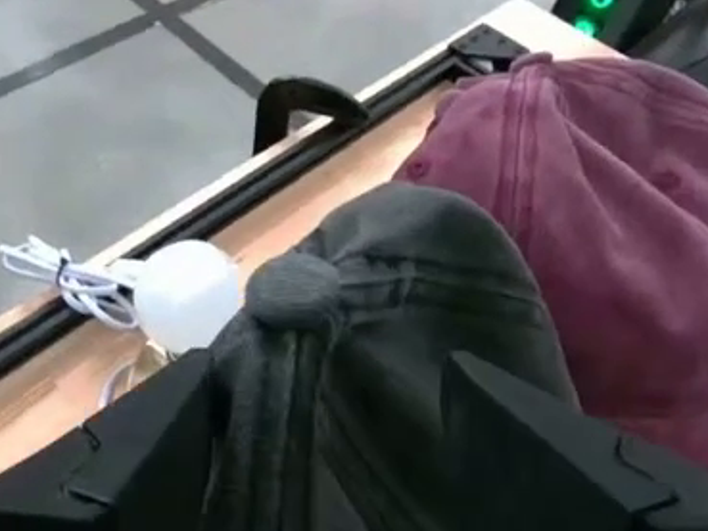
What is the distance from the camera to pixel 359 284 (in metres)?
0.130

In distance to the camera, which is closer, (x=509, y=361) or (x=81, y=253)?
(x=509, y=361)

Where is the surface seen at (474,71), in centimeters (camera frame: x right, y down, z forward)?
(11.5, -18.8, 62.7)

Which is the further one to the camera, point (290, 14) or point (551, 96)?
point (290, 14)

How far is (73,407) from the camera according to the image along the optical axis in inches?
15.02

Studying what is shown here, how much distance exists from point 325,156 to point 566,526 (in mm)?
493

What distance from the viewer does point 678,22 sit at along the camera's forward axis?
211.7 cm

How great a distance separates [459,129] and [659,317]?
88 mm

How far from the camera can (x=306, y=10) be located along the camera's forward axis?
6.928ft

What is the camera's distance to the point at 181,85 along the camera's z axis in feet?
5.869

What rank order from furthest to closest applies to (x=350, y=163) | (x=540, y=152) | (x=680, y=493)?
(x=350, y=163) → (x=540, y=152) → (x=680, y=493)

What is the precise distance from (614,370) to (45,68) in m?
1.924

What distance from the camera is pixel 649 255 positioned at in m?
0.211

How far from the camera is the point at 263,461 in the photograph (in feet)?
0.327

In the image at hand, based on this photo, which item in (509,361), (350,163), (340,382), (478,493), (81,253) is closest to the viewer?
(478,493)

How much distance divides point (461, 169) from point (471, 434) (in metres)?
0.133

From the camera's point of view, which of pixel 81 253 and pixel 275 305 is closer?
pixel 275 305

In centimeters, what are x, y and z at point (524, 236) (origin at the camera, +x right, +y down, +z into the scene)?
(5.2, -0.9, 20.0)

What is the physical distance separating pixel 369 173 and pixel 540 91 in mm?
321

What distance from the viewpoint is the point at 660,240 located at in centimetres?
21.5

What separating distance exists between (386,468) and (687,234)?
152 millimetres

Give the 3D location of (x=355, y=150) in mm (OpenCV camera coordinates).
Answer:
(0, -102, 560)

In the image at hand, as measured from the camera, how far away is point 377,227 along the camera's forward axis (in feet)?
0.458
